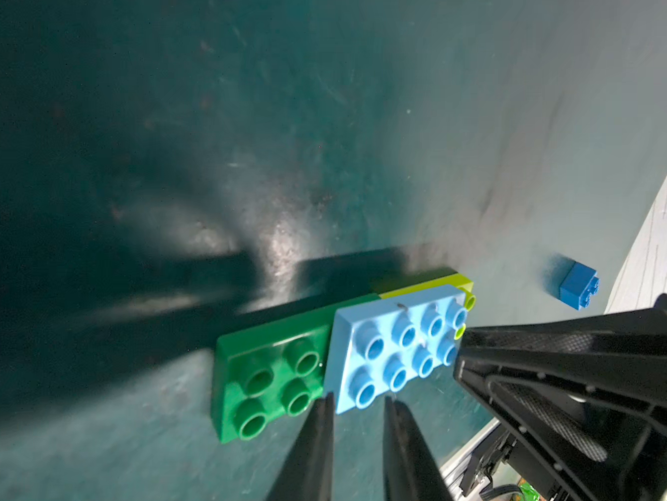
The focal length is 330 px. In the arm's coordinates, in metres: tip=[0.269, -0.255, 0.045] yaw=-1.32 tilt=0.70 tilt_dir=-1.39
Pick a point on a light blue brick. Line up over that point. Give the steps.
Light blue brick: at (391, 336)
Where the gripper would land: (316, 364)
Error right in the image ≈ 0.026 m
Error up in the image ≈ 0.002 m
Image right, in the arm's axes = (cos(yaw), sin(yaw)) = (cos(-1.32), sin(-1.32)) = (0.248, -0.969)
Image up, in the arm's axes = (-sin(yaw), cos(yaw)) = (0.969, 0.248)
Move = error right · image right + error up · image up = 0.026 · (0.248, -0.969) + 0.002 · (0.969, 0.248) = (0.008, -0.025) m
New position = tip + move = (0.269, -0.255) + (0.008, -0.025) = (0.277, -0.280) m
Distance to move = √(0.008² + (-0.025)²) = 0.026 m
Lined up to begin with (within 0.02 m)? 0.026 ≥ 0.02, so no
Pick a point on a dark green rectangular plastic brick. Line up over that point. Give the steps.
Dark green rectangular plastic brick: at (269, 359)
Where the gripper would land: (316, 364)
Error right in the image ≈ -0.014 m
Error up in the image ≈ 0.010 m
Image right, in the arm's axes = (cos(yaw), sin(yaw)) = (cos(-1.32), sin(-1.32)) = (0.248, -0.969)
Image up, in the arm's axes = (-sin(yaw), cos(yaw)) = (0.969, 0.248)
Move = error right · image right + error up · image up = -0.014 · (0.248, -0.969) + 0.010 · (0.969, 0.248) = (0.006, 0.016) m
New position = tip + move = (0.269, -0.255) + (0.006, 0.016) = (0.275, -0.239) m
Distance to move = √(0.006² + 0.016²) = 0.017 m
Lined up to begin with (within 0.02 m)? 0.017 < 0.02, so yes
